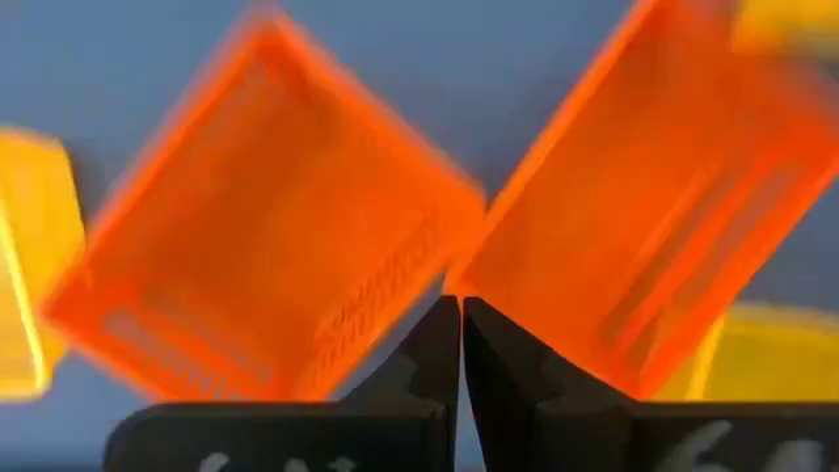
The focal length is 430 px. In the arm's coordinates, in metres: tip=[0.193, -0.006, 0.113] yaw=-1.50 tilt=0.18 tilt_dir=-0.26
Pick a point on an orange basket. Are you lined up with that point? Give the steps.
Orange basket: at (290, 218)
Where the gripper would land: (438, 258)
Gap right in the picture ≈ -0.070 m
Gap up in the picture ≈ 0.012 m
Picture right, in the arm's axes = (cos(yaw), sin(yaw)) = (cos(-1.50), sin(-1.50)) = (0.071, -0.997)
Picture up, in the arm's axes = (-sin(yaw), cos(yaw)) = (0.997, 0.071)
Move = gap right · picture right + gap up · picture up = -0.070 · (0.071, -0.997) + 0.012 · (0.997, 0.071) = (0.007, 0.071) m
Goal = tip + move = (0.193, -0.006) + (0.007, 0.071) = (0.200, 0.065) m
Distance to move = √(0.007² + 0.071²) = 0.071 m
Lined up (within 0.02 m)? 0.071 ≥ 0.02, so no
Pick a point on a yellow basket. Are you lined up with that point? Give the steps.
Yellow basket: at (42, 234)
Where the gripper would land: (438, 258)
Gap right in the picture ≈ -0.164 m
Gap up in the picture ≈ 0.012 m
Picture right, in the arm's axes = (cos(yaw), sin(yaw)) = (cos(-1.50), sin(-1.50)) = (0.071, -0.997)
Picture up, in the arm's axes = (-sin(yaw), cos(yaw)) = (0.997, 0.071)
Move = gap right · picture right + gap up · picture up = -0.164 · (0.071, -0.997) + 0.012 · (0.997, 0.071) = (0.000, 0.164) m
Goal = tip + move = (0.193, -0.006) + (0.000, 0.164) = (0.193, 0.158) m
Distance to move = √(0.000² + 0.164²) = 0.164 m
Lined up (within 0.02 m)? 0.164 ≥ 0.02, so no
